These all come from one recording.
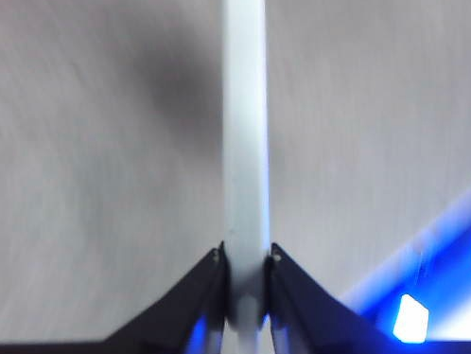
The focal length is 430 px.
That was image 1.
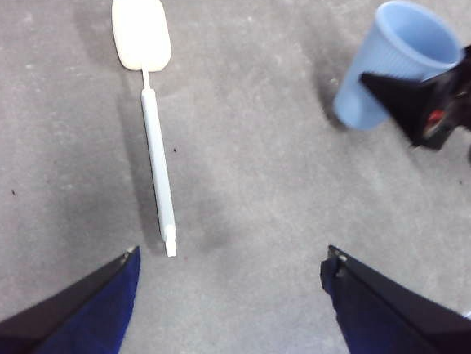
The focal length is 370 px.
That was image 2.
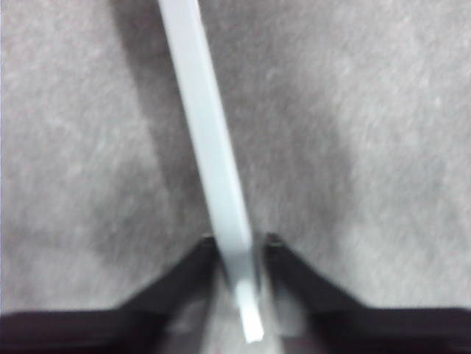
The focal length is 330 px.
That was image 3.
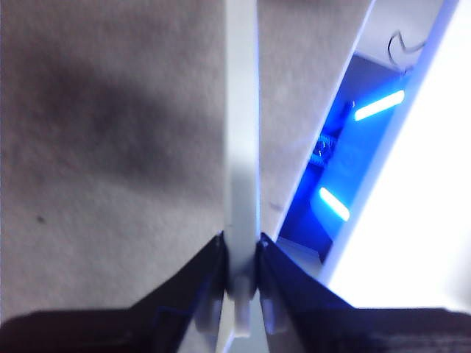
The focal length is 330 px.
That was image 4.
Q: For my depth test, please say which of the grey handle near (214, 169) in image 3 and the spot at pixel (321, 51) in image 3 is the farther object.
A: spot at pixel (321, 51) in image 3
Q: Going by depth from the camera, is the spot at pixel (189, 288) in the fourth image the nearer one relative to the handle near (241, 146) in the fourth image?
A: yes
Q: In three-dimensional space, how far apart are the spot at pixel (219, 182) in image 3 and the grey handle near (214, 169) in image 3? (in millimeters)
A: 5
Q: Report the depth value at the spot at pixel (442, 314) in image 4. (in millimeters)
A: 56
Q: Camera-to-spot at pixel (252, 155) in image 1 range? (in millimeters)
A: 112
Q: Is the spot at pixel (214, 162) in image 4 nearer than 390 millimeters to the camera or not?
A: yes
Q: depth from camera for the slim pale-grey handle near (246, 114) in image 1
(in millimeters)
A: 111
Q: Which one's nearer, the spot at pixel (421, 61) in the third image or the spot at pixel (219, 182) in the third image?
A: spot at pixel (219, 182) in the third image
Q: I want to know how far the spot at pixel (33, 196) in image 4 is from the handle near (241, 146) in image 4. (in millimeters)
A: 180
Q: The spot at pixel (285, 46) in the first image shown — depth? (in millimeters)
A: 314
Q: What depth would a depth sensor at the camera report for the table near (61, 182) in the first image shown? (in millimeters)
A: 317
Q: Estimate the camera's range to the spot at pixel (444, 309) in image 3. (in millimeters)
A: 58
